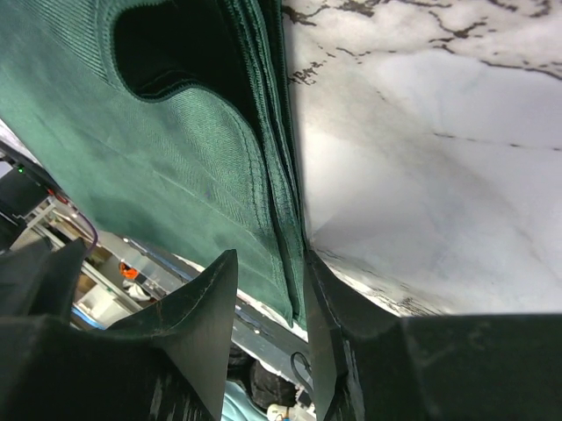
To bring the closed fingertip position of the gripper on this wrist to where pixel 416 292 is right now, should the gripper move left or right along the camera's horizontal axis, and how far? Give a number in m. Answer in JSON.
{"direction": "right", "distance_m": 0.055}

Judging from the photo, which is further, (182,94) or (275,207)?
(275,207)

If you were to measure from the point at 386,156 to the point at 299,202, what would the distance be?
4.6cm

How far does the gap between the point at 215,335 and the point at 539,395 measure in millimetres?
86

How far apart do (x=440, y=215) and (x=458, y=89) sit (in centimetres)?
3.6

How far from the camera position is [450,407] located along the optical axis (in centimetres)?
2.9

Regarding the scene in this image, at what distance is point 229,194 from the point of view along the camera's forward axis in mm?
147

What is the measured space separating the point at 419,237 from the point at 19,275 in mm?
269

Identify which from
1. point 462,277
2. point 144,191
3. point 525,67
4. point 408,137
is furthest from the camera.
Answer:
point 144,191

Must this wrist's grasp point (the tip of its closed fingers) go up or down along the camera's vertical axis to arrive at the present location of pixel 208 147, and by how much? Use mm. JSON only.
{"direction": "up", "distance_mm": 44}

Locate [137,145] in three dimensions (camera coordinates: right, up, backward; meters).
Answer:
(-0.071, 0.033, -0.167)

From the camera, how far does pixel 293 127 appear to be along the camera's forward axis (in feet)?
0.307

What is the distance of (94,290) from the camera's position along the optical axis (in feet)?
7.231

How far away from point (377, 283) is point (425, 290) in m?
0.022

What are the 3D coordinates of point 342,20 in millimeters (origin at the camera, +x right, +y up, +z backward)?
(11, 35, -62)

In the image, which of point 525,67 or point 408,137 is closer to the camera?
point 525,67

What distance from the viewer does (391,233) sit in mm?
106

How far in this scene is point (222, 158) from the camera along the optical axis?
0.128 meters

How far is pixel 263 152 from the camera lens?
109mm

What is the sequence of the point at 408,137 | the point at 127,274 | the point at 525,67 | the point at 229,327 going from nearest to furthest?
1. the point at 525,67
2. the point at 408,137
3. the point at 229,327
4. the point at 127,274

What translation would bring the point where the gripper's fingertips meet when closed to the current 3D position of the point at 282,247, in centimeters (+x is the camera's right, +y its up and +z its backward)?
(0.6, 0.3, -0.9)

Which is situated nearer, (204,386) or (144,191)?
(204,386)

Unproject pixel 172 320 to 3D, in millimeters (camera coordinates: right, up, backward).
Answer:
(-25, -24, -76)

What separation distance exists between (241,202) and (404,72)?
0.309ft

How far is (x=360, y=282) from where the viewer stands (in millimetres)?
148

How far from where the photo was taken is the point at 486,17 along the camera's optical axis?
0.161 ft

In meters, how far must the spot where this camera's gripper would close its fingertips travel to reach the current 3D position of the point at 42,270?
0.195
